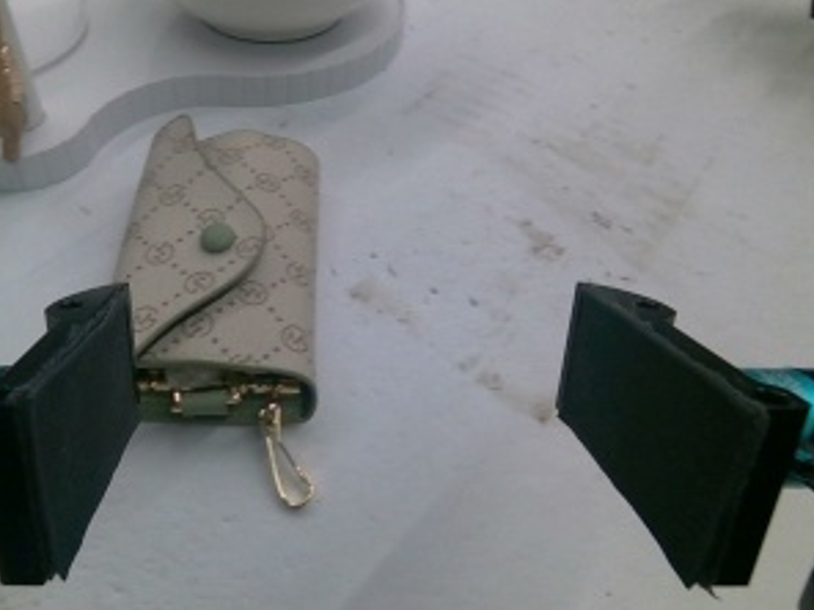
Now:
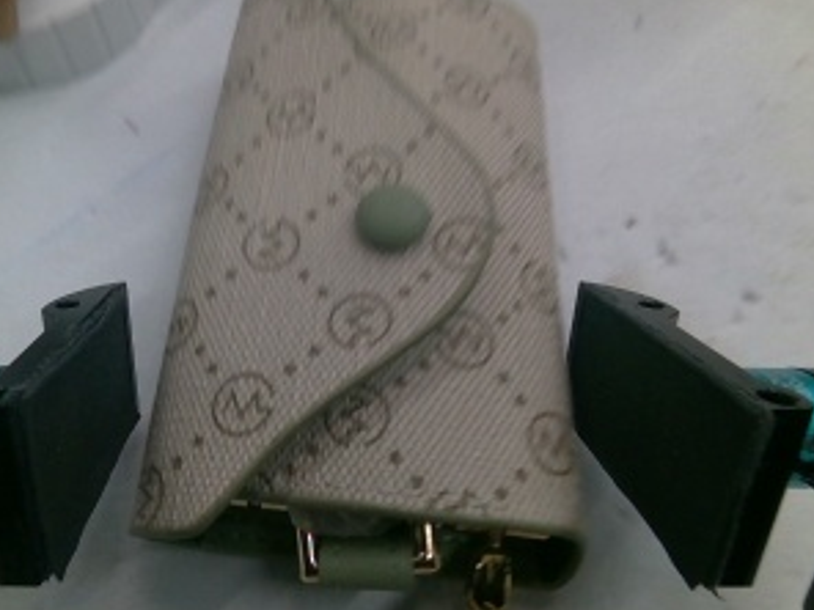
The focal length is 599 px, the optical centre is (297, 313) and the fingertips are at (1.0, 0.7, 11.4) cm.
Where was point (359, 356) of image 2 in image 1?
[197, 296]
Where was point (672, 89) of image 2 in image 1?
[404, 187]
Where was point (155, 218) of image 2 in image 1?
[98, 259]
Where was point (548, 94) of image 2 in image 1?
[328, 190]
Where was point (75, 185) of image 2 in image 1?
[50, 243]
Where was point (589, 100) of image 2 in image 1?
[357, 192]
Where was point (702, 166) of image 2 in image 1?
[415, 226]
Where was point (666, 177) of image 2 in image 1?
[395, 232]
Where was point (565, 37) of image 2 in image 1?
[347, 160]
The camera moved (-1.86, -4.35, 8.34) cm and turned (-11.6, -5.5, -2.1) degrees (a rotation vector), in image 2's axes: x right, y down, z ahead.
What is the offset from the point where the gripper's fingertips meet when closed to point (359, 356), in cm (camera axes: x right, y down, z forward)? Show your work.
In image 1: (197, 296)
Lens distortion: small
With the camera's turn undone = (197, 296) rotated by (11.6, 5.5, 2.1) degrees = (257, 170)
Shift in y = 170 - 356 = -186 px
Pixels from centre = 170 - 313 = -143 px
Depth = (focal length * move down - pixels from centre * move ahead) / shift = (599 * (-4.35) - (-143) * 8.34) / (-186) = (-2605.65 - (-1192.62)) / (-186) = -1413.03 / (-186) = 7.6 cm
Right of the camera = (x - centre x) * depth / focal length = (359 - 297) * 7.6 / 599 = 0.8 cm
Down from the camera = (y - centre y) * depth / focal length = (356 - 313) * 7.6 / 599 = 0.5 cm
From the fingertips = (right, down, depth) - fingertips = (0.8, 0.5, 7.6) - (1.0, 0.7, 11.4) = (-0.2, -0.2, -3.8) cm
Between the fingers? maybe
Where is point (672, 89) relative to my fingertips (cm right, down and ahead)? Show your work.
In image 1: (404, 187)
Lens distortion: small
With the camera's turn undone = (404, 187) rotated by (11.6, 5.5, 2.1) degrees = (482, 54)
Shift in x = 482 - 672 = -190 px
Pixels from centre = 482 - 297 = 185 px
Depth = (focal length * move right - pixels from centre * move ahead) / shift = (599 * (-1.86) - 185 * 8.34) / (-190) = (-1114.14 - 1542.9) / (-190) = -2657.04 / (-190) = 14.0 cm
Right of the camera = (x - centre x) * depth / focal length = (672 - 297) * 14.0 / 599 = 8.8 cm
Down from the camera = (y - centre y) * depth / focal length = (89 - 313) * 14.0 / 599 = -5.2 cm
From the fingertips = (right, down, depth) - fingertips = (8.8, -5.2, 14.0) - (1.0, 0.7, 11.4) = (7.8, -5.9, 2.6) cm
Between the fingers? no
